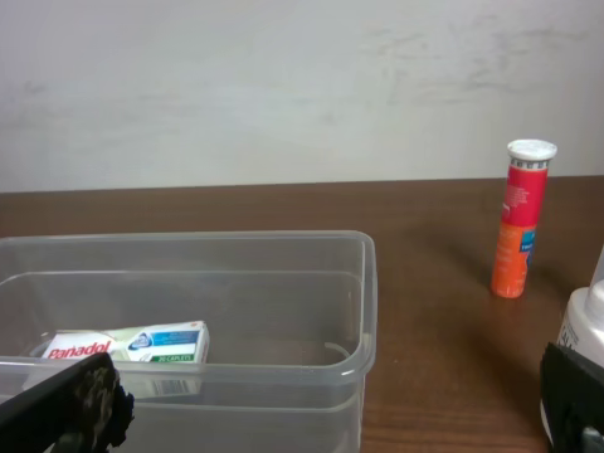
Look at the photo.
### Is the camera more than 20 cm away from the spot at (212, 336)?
yep

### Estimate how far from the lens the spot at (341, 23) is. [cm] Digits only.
53.7

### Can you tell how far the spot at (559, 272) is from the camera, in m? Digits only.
0.390

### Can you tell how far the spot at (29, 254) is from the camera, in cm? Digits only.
34.5

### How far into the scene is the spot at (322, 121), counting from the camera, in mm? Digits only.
605

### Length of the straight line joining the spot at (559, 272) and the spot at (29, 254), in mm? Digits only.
482

